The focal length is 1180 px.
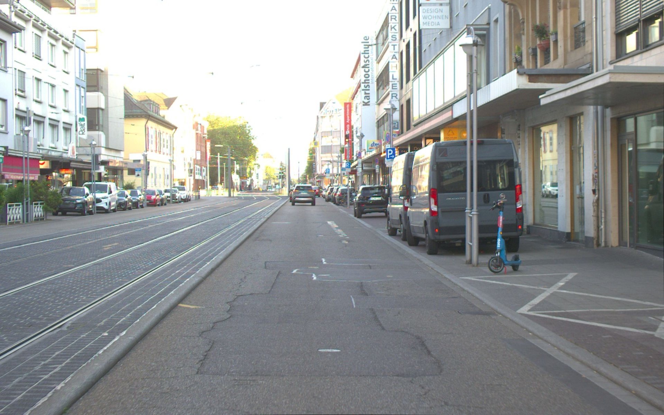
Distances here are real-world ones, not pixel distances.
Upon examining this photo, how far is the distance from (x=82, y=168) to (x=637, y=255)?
199ft

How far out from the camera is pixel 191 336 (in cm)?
1194

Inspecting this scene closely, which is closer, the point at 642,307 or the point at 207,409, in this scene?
the point at 207,409

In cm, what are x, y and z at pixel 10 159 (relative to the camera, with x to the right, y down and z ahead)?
(-1551, -209, 5757)

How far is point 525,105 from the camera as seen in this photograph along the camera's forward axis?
33.4 meters

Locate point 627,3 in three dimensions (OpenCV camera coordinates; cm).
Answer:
(637, -425, 2535)

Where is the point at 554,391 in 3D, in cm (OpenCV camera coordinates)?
(170, 141, 896)

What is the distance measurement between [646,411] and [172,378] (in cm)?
367

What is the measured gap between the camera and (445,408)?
323 inches

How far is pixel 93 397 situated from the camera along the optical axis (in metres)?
8.44

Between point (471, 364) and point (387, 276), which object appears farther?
point (387, 276)

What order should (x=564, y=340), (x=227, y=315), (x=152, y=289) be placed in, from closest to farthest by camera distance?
(x=564, y=340) < (x=227, y=315) < (x=152, y=289)

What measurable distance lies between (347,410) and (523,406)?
1.26 m

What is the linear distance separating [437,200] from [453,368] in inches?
635

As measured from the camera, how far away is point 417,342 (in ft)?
38.5

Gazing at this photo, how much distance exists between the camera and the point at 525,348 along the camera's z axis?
37.4ft

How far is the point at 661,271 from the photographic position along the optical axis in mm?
19581

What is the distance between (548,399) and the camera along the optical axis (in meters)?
8.62

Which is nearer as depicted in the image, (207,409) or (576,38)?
(207,409)

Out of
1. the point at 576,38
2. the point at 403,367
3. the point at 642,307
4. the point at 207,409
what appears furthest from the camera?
the point at 576,38

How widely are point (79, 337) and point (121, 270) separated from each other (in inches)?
357

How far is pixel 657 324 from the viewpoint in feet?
42.8

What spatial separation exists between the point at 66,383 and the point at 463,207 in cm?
1752
